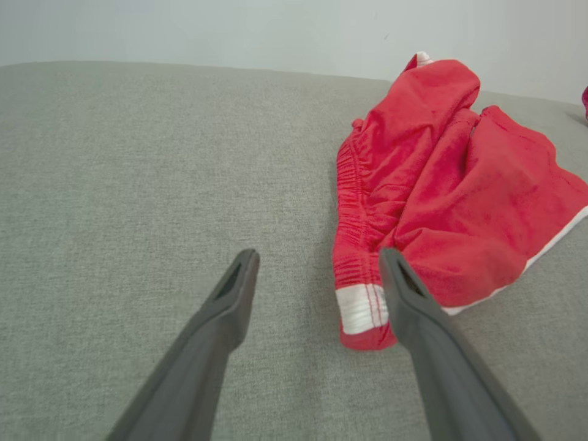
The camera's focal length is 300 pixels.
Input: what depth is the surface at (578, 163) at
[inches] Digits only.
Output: 11.8
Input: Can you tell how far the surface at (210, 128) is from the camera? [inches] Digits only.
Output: 10.1
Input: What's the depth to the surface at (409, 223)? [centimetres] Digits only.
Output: 16.3
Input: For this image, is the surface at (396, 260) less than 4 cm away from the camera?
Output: No.
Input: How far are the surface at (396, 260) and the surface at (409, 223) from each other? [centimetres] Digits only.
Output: 7.8
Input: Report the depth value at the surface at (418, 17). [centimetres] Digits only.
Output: 58.7
